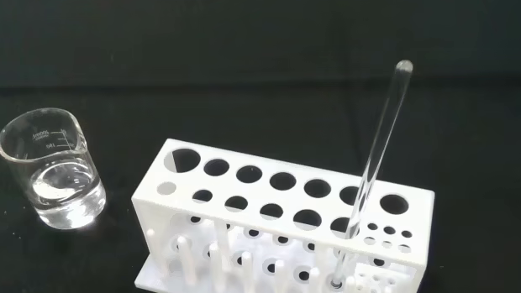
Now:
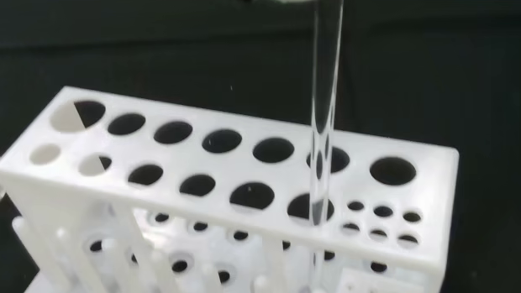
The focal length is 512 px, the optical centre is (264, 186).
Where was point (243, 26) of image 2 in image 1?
[267, 70]
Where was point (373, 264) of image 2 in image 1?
[375, 260]
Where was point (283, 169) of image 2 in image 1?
[325, 201]
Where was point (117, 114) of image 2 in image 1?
[208, 160]
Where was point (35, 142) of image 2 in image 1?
[158, 180]
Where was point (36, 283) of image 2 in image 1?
[143, 271]
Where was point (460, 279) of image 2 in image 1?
[432, 269]
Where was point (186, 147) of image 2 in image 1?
[260, 185]
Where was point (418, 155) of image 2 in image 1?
[409, 194]
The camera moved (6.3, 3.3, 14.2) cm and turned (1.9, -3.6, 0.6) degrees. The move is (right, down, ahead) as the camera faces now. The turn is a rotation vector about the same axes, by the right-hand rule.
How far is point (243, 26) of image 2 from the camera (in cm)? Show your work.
Match in image 1: (267, 70)
Lens distortion: small
With the camera's turn undone = (267, 70) rotated by (-1.9, 3.6, -0.6) degrees = (298, 87)
Shift in y = 87 - 26 = 61 px
Pixels from centre = 87 - 186 = -99 px
Depth = (focal length · move down - pixels from centre · move ahead) / shift = (512 · 3.3 - (-99) · 14.2) / 61 = (1689.6 - (-1405.8)) / 61 = 3095.4 / 61 = 50.7 cm
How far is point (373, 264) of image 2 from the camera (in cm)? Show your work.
Match in image 1: (375, 260)
Lens distortion: small
With the camera's turn undone = (375, 260) rotated by (-1.9, 3.6, -0.6) degrees = (411, 277)
Shift in x = 411 - 373 = 38 px
Pixels from centre = 411 - 264 = 147 px
Depth = (focal length · move right - pixels from centre · move ahead) / shift = (512 · 6.3 - 147 · 14.2) / 38 = (3225.6 - 2087.4) / 38 = 1138.2 / 38 = 30.0 cm
